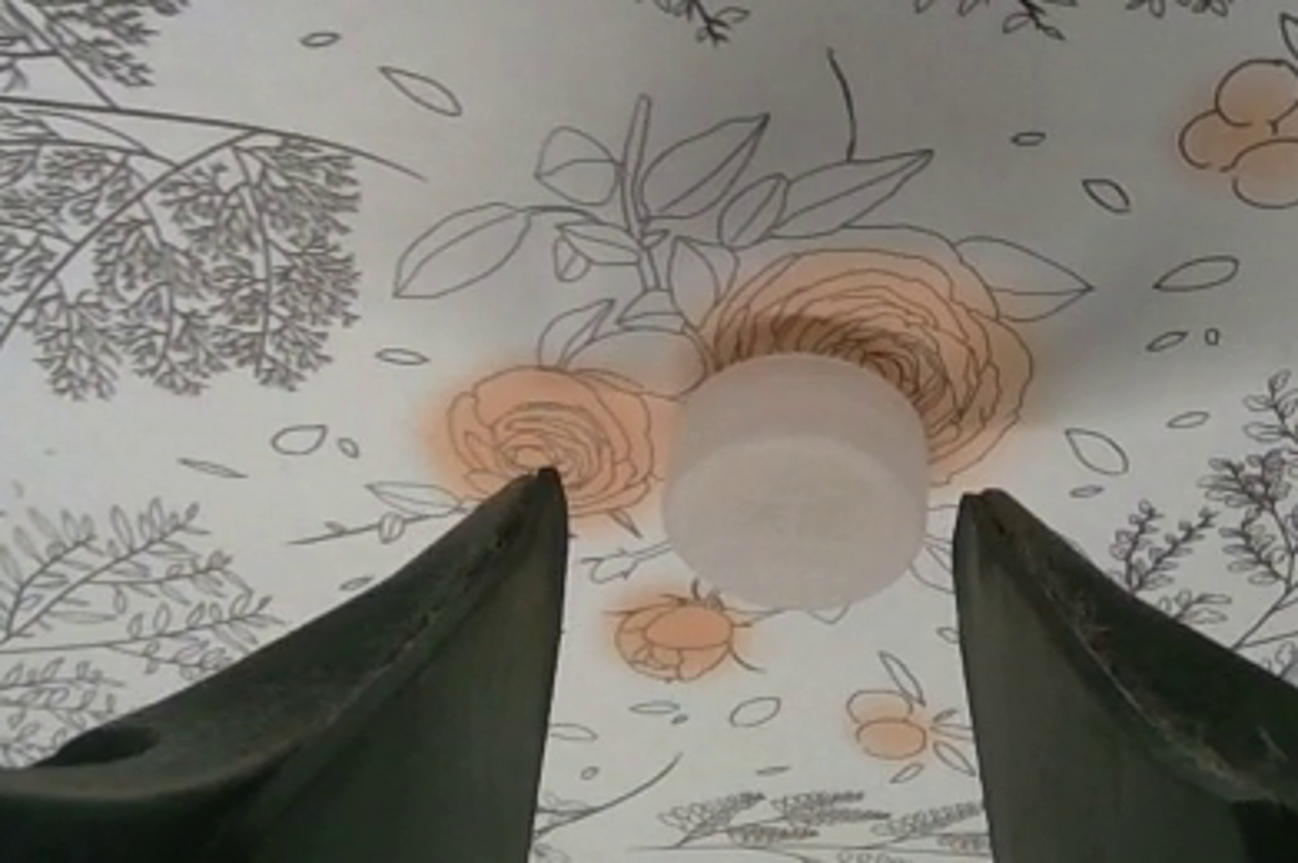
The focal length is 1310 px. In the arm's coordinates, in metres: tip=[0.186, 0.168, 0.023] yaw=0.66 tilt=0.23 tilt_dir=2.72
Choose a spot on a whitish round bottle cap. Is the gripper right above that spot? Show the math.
Whitish round bottle cap: pixel (801, 463)
Going straight down, the gripper lands at: (758, 507)
Error right in the picture ≈ 0.006 m
Error up in the picture ≈ 0.013 m
Picture right, in the arm's axes = (cos(yaw), sin(yaw)) = (cos(0.66), sin(0.66)) = (0.790, 0.613)
Picture up, in the arm's axes = (-sin(yaw), cos(yaw)) = (-0.613, 0.790)
Move = error right * picture right + error up * picture up = 0.006 * (0.790, 0.613) + 0.013 * (-0.613, 0.790) = (-0.003, 0.014) m
New position = tip + move = (0.186, 0.168) + (-0.003, 0.014) = (0.183, 0.182) m
Distance to move = sqrt((-0.003)^2 + 0.014^2) = 0.014 m
Lined up (within 0.02 m)? 0.014 < 0.02, so yes
